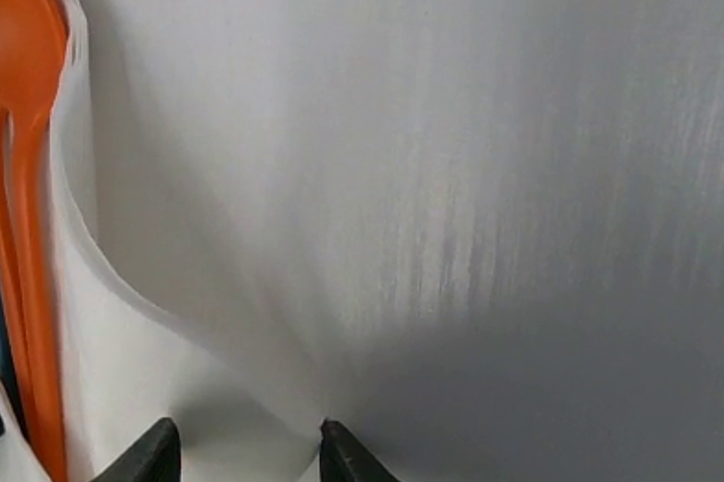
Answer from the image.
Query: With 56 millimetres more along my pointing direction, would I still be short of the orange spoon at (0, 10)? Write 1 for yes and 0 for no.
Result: 1
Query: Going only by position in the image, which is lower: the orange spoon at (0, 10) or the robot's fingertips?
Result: the robot's fingertips
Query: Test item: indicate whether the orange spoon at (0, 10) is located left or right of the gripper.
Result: left
